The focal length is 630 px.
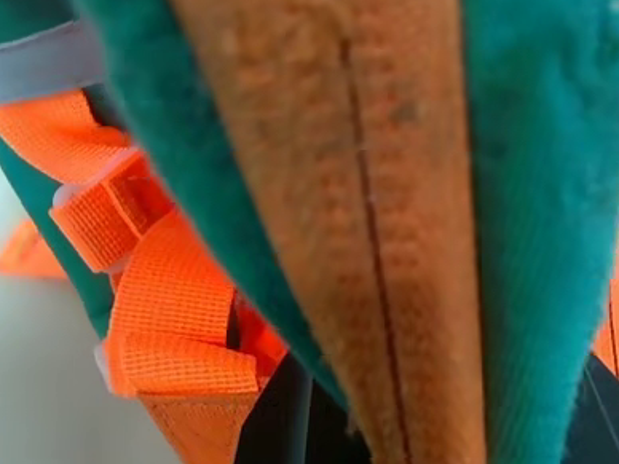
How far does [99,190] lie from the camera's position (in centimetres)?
13.5

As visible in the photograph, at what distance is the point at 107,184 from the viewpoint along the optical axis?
5.33 inches

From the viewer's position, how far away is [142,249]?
0.129 meters

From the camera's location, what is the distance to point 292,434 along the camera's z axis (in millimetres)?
67

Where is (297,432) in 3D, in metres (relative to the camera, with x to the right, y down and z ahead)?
(-0.001, 0.021, 0.067)

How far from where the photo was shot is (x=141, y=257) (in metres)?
0.128

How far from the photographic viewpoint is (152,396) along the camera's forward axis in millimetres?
122

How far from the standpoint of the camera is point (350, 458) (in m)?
0.062

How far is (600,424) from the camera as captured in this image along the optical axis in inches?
2.54

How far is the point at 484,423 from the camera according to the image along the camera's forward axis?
0.055 metres
